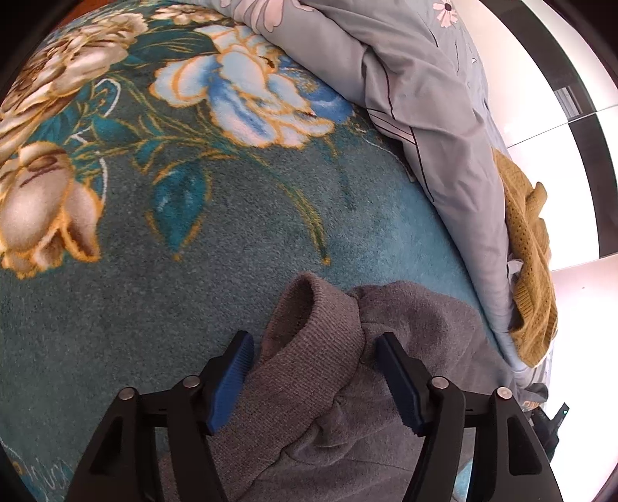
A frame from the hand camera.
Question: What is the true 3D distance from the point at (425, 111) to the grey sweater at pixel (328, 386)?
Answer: 233 millimeters.

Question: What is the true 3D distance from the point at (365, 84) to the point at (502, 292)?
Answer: 291 millimeters.

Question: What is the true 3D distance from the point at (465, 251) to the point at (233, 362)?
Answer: 255 millimeters.

